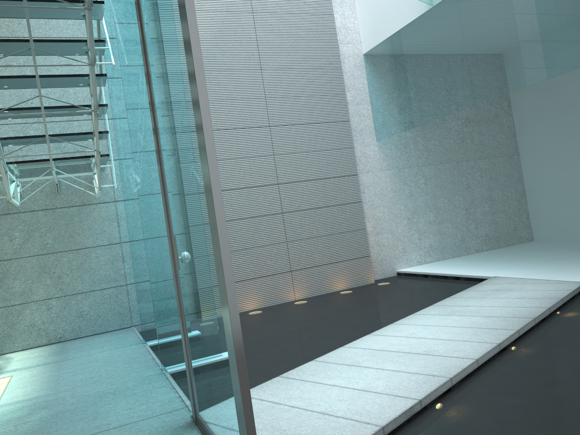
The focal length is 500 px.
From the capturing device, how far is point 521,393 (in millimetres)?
2097

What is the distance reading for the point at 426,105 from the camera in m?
5.18

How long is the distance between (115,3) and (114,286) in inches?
109

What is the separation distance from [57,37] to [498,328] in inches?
178

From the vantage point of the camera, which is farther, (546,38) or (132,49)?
(546,38)

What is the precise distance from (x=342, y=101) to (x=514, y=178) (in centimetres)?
286

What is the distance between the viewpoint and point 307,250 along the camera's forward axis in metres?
5.39

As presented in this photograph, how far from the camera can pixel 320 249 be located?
5452mm

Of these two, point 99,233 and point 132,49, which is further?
point 99,233

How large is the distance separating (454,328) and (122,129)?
2516mm

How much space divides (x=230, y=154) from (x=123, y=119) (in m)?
1.92

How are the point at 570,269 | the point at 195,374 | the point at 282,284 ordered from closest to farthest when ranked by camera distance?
the point at 195,374 → the point at 570,269 → the point at 282,284

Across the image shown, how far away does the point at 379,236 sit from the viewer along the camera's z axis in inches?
235

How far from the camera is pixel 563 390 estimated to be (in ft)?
6.77

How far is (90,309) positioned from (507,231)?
17.3 ft

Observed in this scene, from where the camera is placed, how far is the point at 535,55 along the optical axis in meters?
3.94

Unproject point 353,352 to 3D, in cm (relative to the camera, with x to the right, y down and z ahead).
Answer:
(36, 86, 284)

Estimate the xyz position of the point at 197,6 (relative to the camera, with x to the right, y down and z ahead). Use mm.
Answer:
(-945, -1987, 5152)

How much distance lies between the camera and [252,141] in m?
5.26

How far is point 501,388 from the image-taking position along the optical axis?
2.18 m

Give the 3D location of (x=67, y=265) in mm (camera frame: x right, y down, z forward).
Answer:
(-2051, 606, 4619)

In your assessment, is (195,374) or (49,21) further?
(49,21)

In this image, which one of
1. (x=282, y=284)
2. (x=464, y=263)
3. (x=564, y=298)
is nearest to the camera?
(x=564, y=298)
